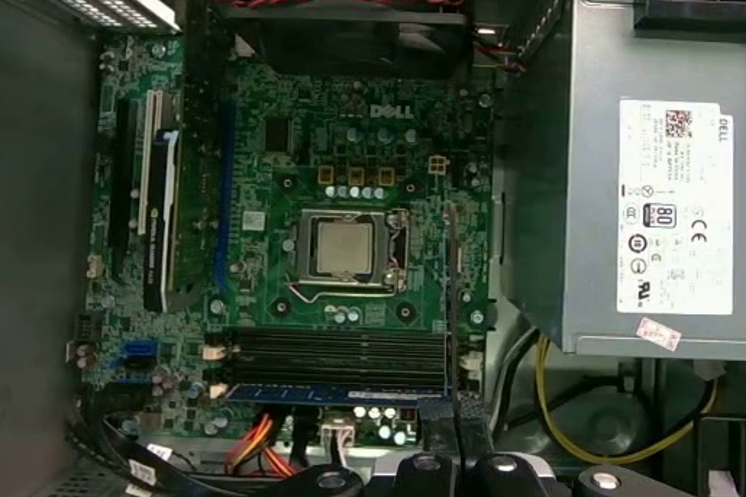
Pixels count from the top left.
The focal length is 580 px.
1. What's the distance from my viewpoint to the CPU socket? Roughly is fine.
approx. 34 cm
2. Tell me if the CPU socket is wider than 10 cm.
no
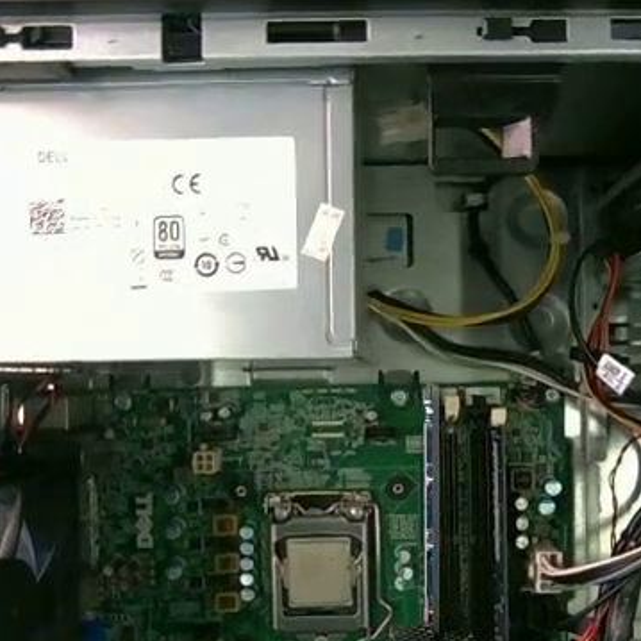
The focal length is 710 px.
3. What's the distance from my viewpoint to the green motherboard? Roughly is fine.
approx. 34 cm
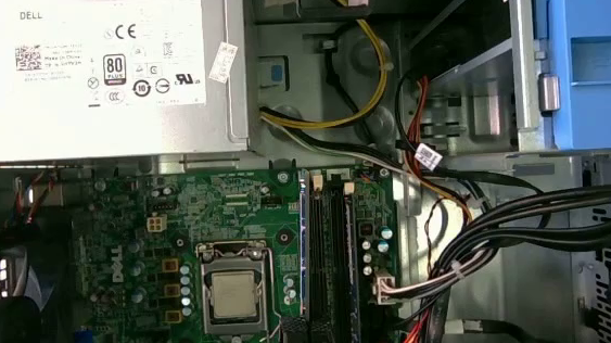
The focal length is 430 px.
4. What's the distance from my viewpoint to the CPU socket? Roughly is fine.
approx. 30 cm
